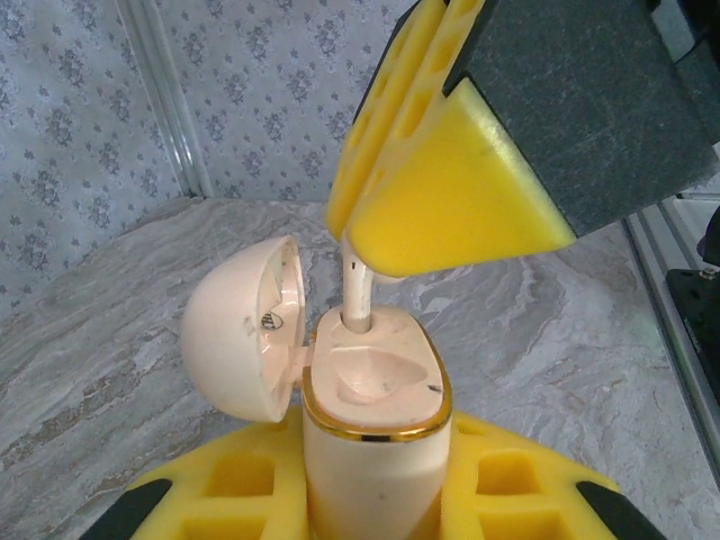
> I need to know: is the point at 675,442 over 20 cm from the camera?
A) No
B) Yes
B
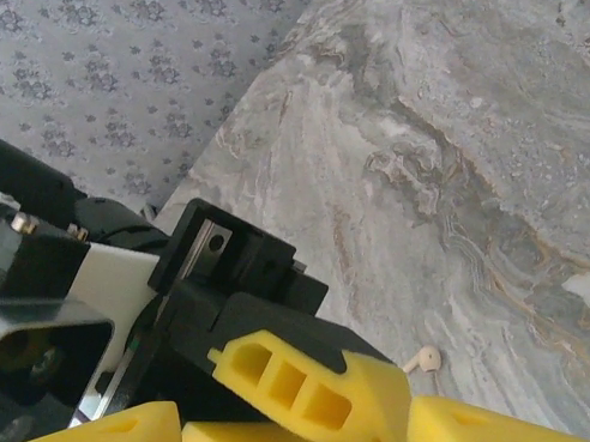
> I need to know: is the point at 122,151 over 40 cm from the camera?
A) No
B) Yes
B
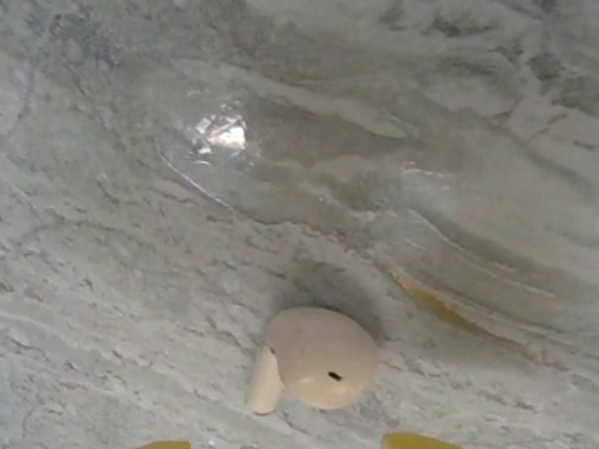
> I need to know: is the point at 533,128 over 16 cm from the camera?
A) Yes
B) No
B
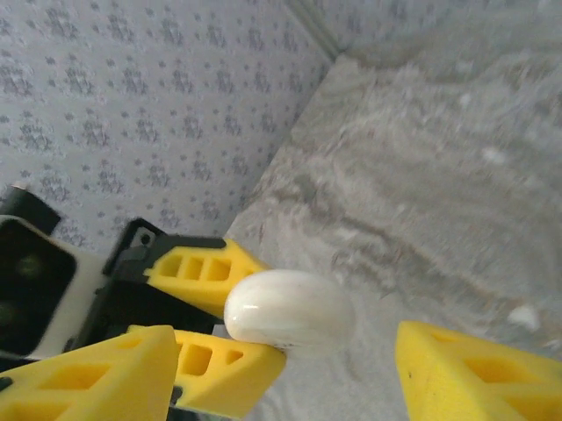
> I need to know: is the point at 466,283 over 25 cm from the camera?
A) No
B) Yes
B
